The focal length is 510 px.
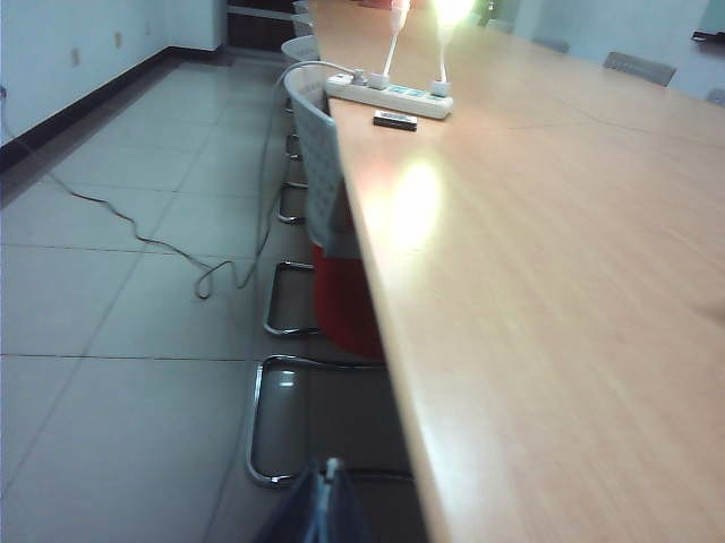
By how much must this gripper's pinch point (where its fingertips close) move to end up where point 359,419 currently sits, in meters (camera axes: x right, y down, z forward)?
(-0.009, 0.289, 1.097)

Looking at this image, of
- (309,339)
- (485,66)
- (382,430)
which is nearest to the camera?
(382,430)

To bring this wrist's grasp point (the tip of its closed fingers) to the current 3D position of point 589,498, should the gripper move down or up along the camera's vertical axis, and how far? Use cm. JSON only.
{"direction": "down", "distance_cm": 3.3}

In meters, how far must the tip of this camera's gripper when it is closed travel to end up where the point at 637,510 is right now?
0.169

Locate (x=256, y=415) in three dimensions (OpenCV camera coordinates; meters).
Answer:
(-0.283, 0.353, 1.275)

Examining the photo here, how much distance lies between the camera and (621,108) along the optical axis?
1.429 meters

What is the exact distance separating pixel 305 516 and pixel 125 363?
1.451m

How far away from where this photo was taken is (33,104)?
2488 mm

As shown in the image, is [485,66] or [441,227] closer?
[441,227]

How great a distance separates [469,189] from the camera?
698 millimetres

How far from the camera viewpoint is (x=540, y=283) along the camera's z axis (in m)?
0.478

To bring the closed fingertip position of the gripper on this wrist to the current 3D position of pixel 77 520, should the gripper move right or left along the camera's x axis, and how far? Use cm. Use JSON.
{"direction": "left", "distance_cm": 55.1}

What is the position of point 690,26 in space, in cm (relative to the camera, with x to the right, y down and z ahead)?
(120.3, -93.1, 192.2)

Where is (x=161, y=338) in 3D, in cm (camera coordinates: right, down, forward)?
(-60.1, 18.7, 147.8)

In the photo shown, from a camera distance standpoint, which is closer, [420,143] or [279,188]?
[420,143]

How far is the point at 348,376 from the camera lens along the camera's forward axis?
1445 mm

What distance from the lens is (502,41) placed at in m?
2.781

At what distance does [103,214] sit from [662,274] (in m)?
2.099

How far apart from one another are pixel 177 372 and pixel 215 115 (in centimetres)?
254.9

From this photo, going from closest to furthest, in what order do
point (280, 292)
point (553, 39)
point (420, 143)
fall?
point (420, 143) → point (280, 292) → point (553, 39)

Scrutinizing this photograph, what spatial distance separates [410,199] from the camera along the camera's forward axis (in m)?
0.635

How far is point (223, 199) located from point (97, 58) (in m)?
1.655

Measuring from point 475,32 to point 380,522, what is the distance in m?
2.824

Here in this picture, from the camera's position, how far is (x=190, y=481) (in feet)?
3.619

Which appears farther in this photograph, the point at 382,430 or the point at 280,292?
the point at 280,292

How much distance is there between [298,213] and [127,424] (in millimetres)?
1291

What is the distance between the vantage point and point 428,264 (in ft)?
1.596
